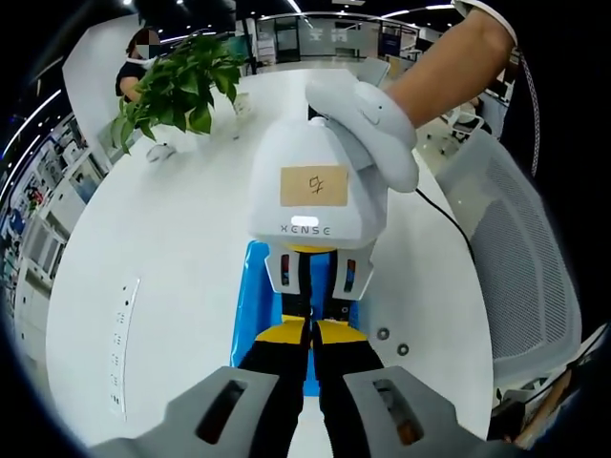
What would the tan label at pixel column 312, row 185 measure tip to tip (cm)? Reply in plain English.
The true length of the tan label at pixel column 312, row 185, not its pixel size, is 2.5 centimetres.
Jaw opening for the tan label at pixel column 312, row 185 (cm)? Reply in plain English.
The true width of the tan label at pixel column 312, row 185 is 1.5 centimetres.
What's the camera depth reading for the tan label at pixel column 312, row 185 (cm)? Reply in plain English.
The tan label at pixel column 312, row 185 has a depth from the camera of 7.5 centimetres.
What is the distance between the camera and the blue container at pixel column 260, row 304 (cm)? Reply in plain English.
Seen from the camera, the blue container at pixel column 260, row 304 lies at a depth of 23.1 centimetres.
